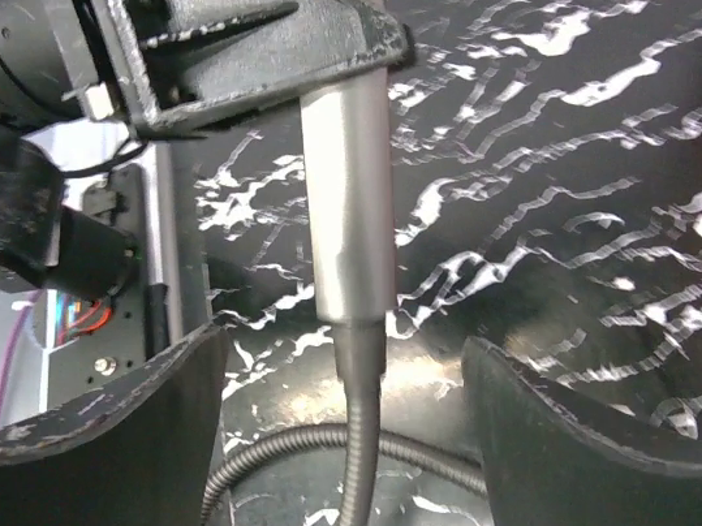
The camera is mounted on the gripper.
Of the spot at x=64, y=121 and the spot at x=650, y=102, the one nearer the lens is the spot at x=64, y=121.
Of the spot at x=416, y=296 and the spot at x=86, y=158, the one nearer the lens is the spot at x=416, y=296.
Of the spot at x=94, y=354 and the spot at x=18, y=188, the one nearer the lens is the spot at x=18, y=188.
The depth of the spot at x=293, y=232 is 36.6 cm.
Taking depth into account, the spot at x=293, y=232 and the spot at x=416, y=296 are 10.7 cm apart.
